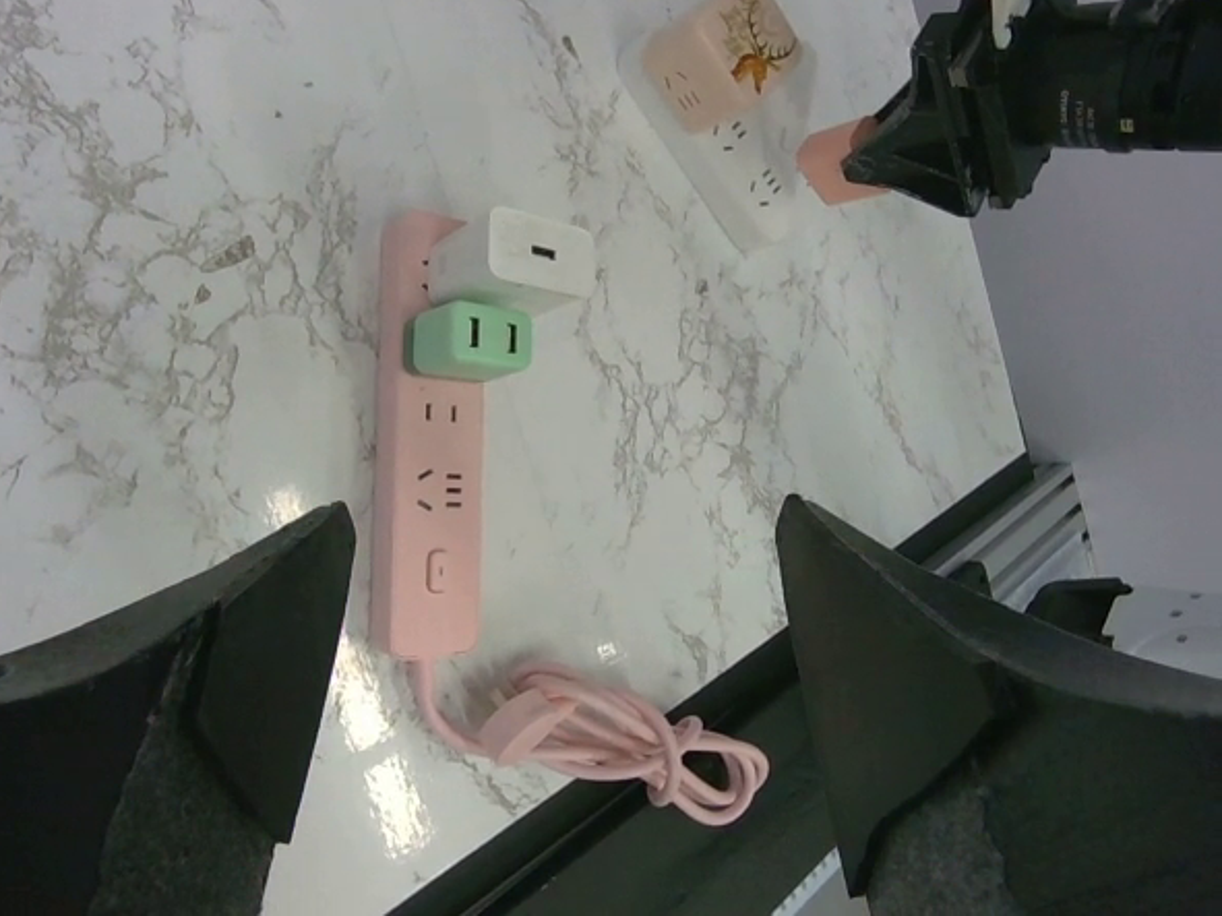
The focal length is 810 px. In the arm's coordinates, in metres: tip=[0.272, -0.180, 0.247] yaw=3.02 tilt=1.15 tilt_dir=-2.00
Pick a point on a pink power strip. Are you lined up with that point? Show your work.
Pink power strip: pixel (429, 418)
Where the gripper would land if it went straight down: (254, 548)
Offset right in the picture ≈ 0.066 m
Offset up in the picture ≈ 0.057 m
Picture right, in the arm's axes = (cos(yaw), sin(yaw)) = (cos(3.02), sin(3.02)) = (-0.993, 0.121)
Picture up, in the arm's axes = (-sin(yaw), cos(yaw)) = (-0.121, -0.993)
Move = offset right · picture right + offset up · picture up = 0.066 · (-0.993, 0.121) + 0.057 · (-0.121, -0.993) = (-0.072, -0.049) m
New position = tip + move = (0.272, -0.180) + (-0.072, -0.049) = (0.200, -0.229) m
Distance to move = √((-0.072)² + (-0.049)²) = 0.087 m
Lined up (within 0.02 m)? 0.087 ≥ 0.02, so no
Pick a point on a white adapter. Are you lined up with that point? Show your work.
White adapter: pixel (515, 259)
Where the gripper would land if it went straight down: (254, 548)
Offset right in the picture ≈ 0.075 m
Offset up in the picture ≈ 0.116 m
Picture right, in the arm's axes = (cos(yaw), sin(yaw)) = (cos(3.02), sin(3.02)) = (-0.993, 0.121)
Picture up, in the arm's axes = (-sin(yaw), cos(yaw)) = (-0.121, -0.993)
Move = offset right · picture right + offset up · picture up = 0.075 · (-0.993, 0.121) + 0.116 · (-0.121, -0.993) = (-0.089, -0.106) m
New position = tip + move = (0.272, -0.180) + (-0.089, -0.106) = (0.183, -0.286) m
Distance to move = √((-0.089)² + (-0.106)²) = 0.138 m
Lined up (within 0.02 m)? 0.138 ≥ 0.02, so no
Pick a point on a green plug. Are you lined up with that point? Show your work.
Green plug: pixel (466, 342)
Where the gripper would land if it went straight down: (254, 548)
Offset right in the picture ≈ 0.060 m
Offset up in the picture ≈ 0.082 m
Picture right, in the arm's axes = (cos(yaw), sin(yaw)) = (cos(3.02), sin(3.02)) = (-0.993, 0.121)
Picture up, in the arm's axes = (-sin(yaw), cos(yaw)) = (-0.121, -0.993)
Move = offset right · picture right + offset up · picture up = 0.060 · (-0.993, 0.121) + 0.082 · (-0.121, -0.993) = (-0.070, -0.074) m
New position = tip + move = (0.272, -0.180) + (-0.070, -0.074) = (0.202, -0.254) m
Distance to move = √((-0.070)² + (-0.074)²) = 0.102 m
Lined up (within 0.02 m)? 0.102 ≥ 0.02, so no
